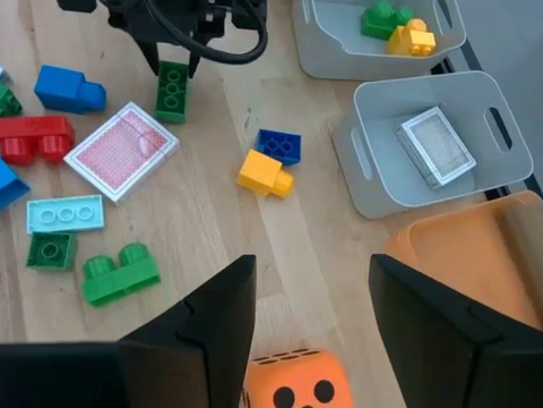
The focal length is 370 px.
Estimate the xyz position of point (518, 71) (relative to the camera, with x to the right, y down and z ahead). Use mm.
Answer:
(1251, -667, 1819)

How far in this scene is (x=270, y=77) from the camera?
1.483 ft

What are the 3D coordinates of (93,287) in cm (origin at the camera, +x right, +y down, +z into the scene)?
(-15.2, 7.1, 31.3)

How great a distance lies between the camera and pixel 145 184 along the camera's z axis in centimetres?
37.9

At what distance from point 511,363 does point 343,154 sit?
0.381 meters

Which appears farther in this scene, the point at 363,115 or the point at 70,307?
the point at 363,115

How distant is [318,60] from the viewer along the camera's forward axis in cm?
43.4

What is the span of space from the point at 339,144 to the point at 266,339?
0.749 feet

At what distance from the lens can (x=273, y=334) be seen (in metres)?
0.362

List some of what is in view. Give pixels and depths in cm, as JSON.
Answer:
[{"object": "orange die", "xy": [292, 389], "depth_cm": 27.5}]

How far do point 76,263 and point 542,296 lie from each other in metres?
0.510

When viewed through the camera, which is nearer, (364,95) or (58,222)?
(58,222)

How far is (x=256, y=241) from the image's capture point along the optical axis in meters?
0.387

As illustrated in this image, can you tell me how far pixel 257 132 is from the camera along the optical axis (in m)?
0.404

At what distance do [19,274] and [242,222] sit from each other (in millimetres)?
210

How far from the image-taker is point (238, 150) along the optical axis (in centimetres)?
41.4

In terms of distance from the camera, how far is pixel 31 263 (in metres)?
0.316
